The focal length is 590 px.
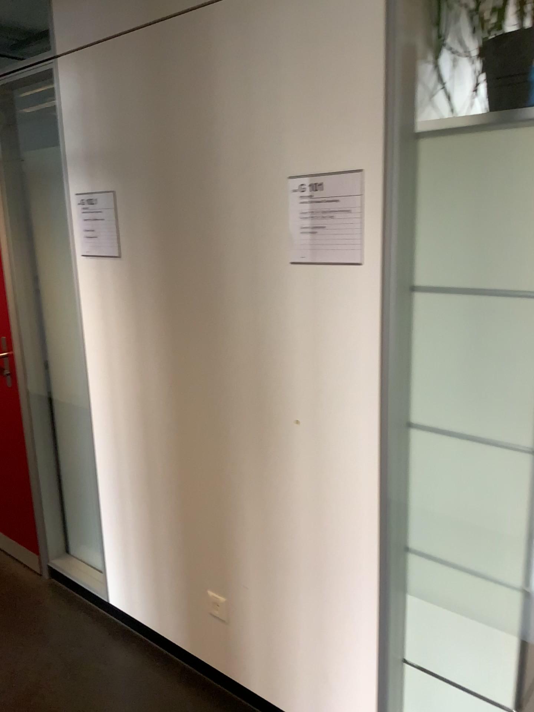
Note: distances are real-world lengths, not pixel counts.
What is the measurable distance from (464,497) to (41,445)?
1924mm

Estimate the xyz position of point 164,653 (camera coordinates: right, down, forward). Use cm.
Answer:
(-38, 115, 223)

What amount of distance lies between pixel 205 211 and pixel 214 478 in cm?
83

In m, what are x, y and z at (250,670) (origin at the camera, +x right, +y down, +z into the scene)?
(-0.05, 1.05, 1.94)

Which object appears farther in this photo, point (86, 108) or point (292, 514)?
point (86, 108)

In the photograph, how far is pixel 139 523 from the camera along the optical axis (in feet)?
7.27

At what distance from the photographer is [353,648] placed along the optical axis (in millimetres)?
1625

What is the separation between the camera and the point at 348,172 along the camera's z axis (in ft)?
4.49

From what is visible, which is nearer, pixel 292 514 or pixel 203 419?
pixel 292 514

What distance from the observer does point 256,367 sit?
5.51 feet

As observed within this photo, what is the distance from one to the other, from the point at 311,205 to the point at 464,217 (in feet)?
1.18

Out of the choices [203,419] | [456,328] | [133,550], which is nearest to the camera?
[456,328]

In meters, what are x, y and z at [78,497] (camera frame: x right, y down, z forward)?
(-0.85, 0.68, 2.69)

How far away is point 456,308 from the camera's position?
137cm

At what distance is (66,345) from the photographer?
2.49 meters

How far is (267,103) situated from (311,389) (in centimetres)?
74

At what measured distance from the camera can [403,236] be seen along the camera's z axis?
4.39ft

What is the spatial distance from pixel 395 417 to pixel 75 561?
6.32 feet

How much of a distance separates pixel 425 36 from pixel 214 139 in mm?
588

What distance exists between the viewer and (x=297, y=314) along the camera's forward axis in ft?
5.08

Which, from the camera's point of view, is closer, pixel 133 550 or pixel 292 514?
pixel 292 514

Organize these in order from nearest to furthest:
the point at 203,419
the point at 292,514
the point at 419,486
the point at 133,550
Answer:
the point at 419,486 → the point at 292,514 → the point at 203,419 → the point at 133,550

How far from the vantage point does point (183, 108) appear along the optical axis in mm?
1679
